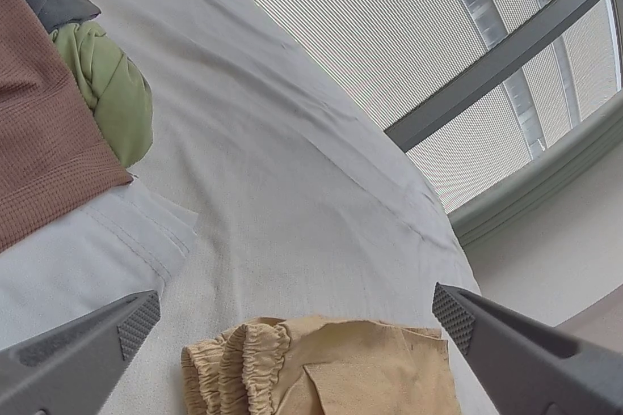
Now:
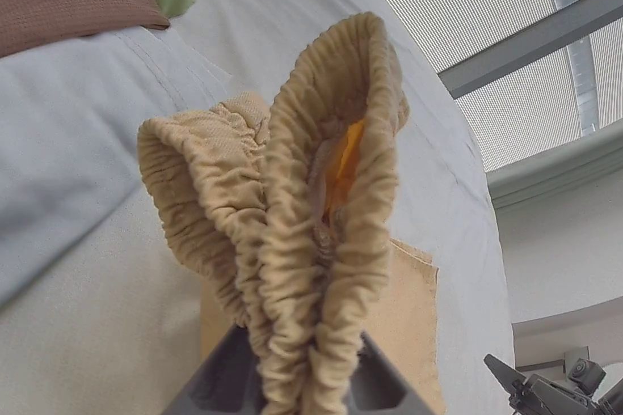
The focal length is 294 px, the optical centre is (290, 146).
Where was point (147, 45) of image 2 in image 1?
[115, 213]
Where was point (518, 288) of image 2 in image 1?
hidden
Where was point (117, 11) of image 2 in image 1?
[80, 184]
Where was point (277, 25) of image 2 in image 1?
[233, 137]
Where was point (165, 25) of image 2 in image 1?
[128, 181]
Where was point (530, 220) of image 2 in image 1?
[500, 248]
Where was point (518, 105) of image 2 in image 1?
[467, 144]
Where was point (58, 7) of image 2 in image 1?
[21, 194]
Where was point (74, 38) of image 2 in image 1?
[43, 226]
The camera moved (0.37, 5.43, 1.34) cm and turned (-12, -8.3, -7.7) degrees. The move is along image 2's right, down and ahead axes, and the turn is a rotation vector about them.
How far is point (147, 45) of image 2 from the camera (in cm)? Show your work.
In image 1: (115, 213)
Lens distortion: too large to triangulate
Depth by eye ≈ 16.4 cm
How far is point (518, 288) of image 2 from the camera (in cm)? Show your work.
In image 1: hidden, so can't triangulate
Depth by eye ≈ 142.9 cm
